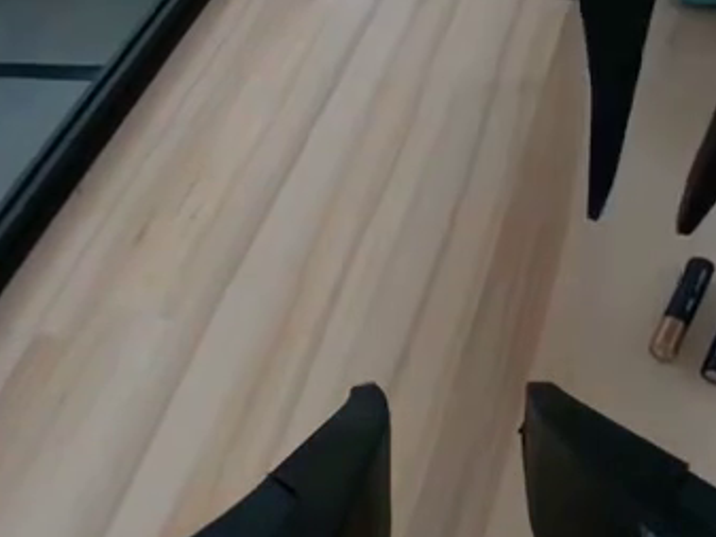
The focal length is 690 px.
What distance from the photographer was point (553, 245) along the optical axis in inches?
11.28

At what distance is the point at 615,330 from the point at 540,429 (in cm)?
18.1

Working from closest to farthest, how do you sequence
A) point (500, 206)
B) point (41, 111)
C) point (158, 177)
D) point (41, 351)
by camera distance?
point (500, 206), point (41, 351), point (158, 177), point (41, 111)

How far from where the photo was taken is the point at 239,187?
1.189 ft

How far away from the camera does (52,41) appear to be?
231.8 cm

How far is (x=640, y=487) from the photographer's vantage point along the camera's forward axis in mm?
68

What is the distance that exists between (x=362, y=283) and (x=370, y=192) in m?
0.054

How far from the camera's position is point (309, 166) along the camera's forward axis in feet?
1.170

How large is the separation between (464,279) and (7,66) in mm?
2413

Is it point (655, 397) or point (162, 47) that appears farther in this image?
point (162, 47)

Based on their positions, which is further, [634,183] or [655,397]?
[634,183]

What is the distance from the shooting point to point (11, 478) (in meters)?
0.290

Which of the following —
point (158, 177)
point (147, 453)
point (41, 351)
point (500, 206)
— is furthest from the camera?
point (158, 177)

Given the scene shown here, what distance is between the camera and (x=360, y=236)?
0.319 meters

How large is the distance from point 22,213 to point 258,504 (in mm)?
357

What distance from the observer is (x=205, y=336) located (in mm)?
308

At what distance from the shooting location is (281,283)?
0.315m

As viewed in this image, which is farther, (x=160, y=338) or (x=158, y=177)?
(x=158, y=177)

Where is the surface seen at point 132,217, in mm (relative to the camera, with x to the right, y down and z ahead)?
(-120, -27, 371)

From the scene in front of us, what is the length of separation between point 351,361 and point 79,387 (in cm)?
12.8

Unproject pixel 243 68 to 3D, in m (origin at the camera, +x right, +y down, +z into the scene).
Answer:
(-0.069, -0.121, 0.426)

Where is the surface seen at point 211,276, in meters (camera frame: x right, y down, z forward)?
(-0.069, 0.004, 0.329)

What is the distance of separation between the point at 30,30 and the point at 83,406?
2.472 meters
